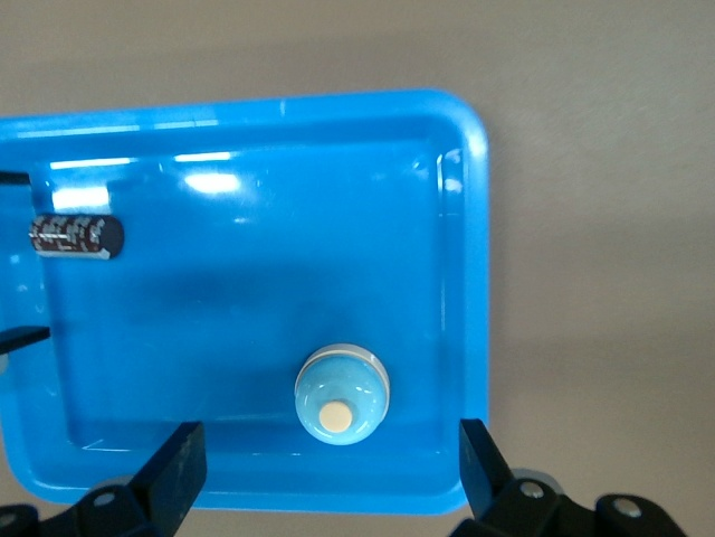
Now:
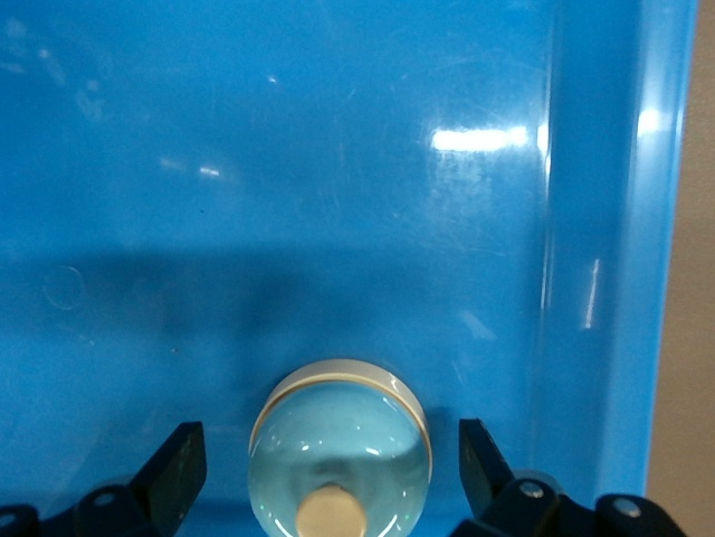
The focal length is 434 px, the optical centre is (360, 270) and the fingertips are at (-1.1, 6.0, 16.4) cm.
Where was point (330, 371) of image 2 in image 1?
[336, 349]
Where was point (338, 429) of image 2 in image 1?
[339, 376]
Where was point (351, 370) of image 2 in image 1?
[347, 349]
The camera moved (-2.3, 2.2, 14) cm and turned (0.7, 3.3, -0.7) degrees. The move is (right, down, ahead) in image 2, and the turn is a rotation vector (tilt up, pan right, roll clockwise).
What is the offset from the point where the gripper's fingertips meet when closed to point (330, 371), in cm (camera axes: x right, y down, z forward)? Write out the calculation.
Match in image 1: (336, 349)
Lens distortion: small
With the camera's turn undone = (336, 349) rotated by (-0.7, -3.3, 0.7) degrees = (310, 354)
Parallax in x = 310 - 330 = -20 px
Pixels from centre = 310 - 360 = -50 px
Depth = (focal length * move right - pixels from centre * move ahead) / parallax = (434 * (-2.3) - (-50) * 14) / (-20) = (-998.2 - (-700)) / (-20) = -298.2 / (-20) = 14.9 cm
Right of the camera = (x - centre x) * depth / focal length = (330 - 360) * 14.9 / 434 = -1.0 cm
Down from the camera = (y - centre y) * depth / focal length = (371 - 270) * 14.9 / 434 = 3.5 cm
Offset = (right, down, depth) - fingertips = (-1.0, 3.5, 14.9) - (-1.1, 6.0, 16.4) = (0.1, -2.5, -1.5) cm
Between the fingers? no
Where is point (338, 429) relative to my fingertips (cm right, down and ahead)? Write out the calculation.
Match in image 1: (339, 376)
Lens distortion: small
With the camera's turn undone = (339, 376) rotated by (-0.7, -3.3, 0.7) degrees = (312, 382)
Parallax in y = 382 - 429 = -47 px
Pixels from centre = 382 - 270 = 112 px
Depth = (focal length * move down - pixels from centre * move ahead) / parallax = (434 * 2.2 - 112 * 14) / (-47) = (954.8 - 1568) / (-47) = -613.2 / (-47) = 13.0 cm
Right of the camera = (x - centre x) * depth / focal length = (338 - 360) * 13.0 / 434 = -0.7 cm
Down from the camera = (y - centre y) * depth / focal length = (429 - 270) * 13.0 / 434 = 4.8 cm
Offset = (right, down, depth) - fingertips = (-0.7, 4.8, 13.0) - (-1.1, 6.0, 16.4) = (0.4, -1.2, -3.4) cm
Between the fingers? maybe
